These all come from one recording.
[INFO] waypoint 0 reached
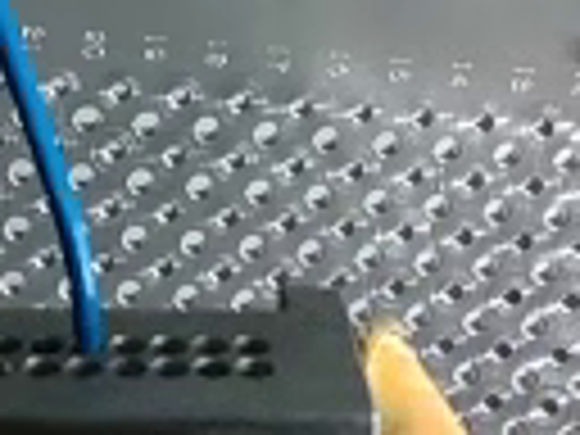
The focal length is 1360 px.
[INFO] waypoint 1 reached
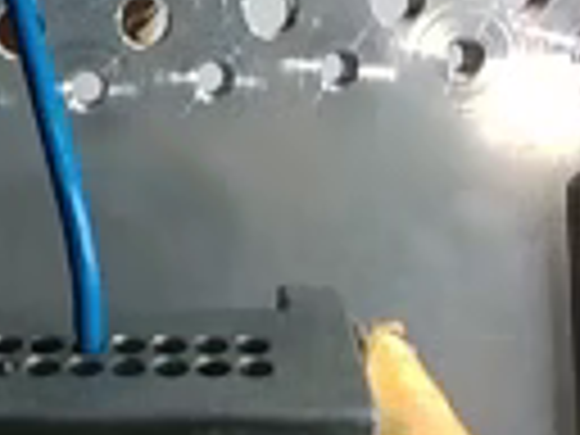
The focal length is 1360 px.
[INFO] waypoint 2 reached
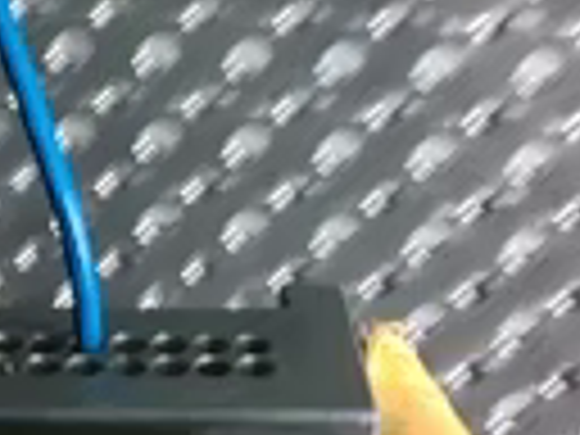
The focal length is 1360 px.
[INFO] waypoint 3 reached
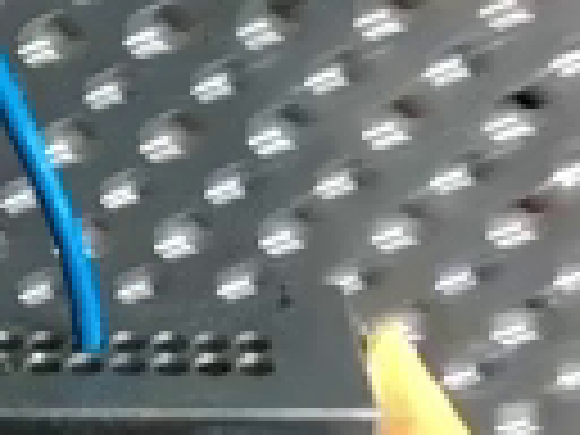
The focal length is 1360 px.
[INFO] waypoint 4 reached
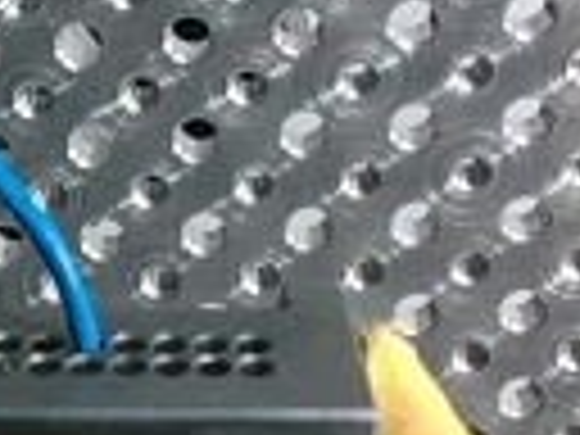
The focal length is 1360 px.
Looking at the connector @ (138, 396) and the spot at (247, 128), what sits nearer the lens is the connector @ (138, 396).
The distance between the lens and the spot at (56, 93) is 251 millimetres.
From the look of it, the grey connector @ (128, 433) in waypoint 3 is 111 millimetres from the camera.
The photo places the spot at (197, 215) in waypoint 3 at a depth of 253 millimetres.
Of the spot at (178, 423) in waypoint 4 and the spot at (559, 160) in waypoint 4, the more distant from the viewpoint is the spot at (559, 160) in waypoint 4.
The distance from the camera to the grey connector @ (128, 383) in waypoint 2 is 115 millimetres.
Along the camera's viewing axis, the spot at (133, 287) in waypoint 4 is 270 millimetres out.
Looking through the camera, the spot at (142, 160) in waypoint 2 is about 306 millimetres away.
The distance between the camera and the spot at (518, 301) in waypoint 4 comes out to 274 millimetres.
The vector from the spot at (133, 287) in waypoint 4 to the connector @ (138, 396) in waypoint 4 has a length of 160 millimetres.
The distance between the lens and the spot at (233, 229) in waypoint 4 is 265 millimetres.
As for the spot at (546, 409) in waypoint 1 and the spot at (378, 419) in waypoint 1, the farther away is the spot at (546, 409) in waypoint 1.
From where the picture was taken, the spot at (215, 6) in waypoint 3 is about 234 millimetres away.
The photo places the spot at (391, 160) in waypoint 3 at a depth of 244 millimetres.
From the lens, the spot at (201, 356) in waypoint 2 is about 120 millimetres away.
